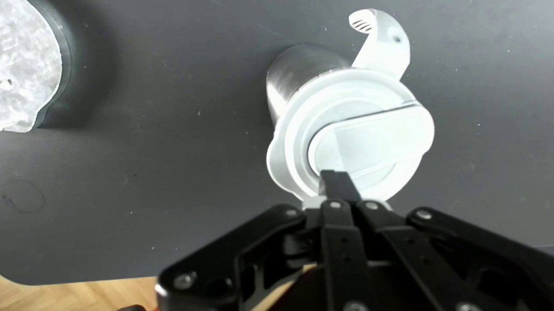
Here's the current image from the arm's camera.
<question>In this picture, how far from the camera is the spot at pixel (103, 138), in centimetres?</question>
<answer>It's about 42.8 cm away.</answer>
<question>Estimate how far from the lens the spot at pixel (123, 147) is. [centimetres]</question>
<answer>43.4 cm or so.</answer>
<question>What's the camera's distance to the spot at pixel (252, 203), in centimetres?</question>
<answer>47.0 cm.</answer>
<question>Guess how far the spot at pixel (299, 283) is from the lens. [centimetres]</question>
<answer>Close to 8.9 cm.</answer>
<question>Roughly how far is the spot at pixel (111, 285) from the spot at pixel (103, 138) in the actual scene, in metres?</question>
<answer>Straight line: 1.310 m.</answer>
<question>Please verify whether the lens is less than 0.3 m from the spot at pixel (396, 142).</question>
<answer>yes</answer>
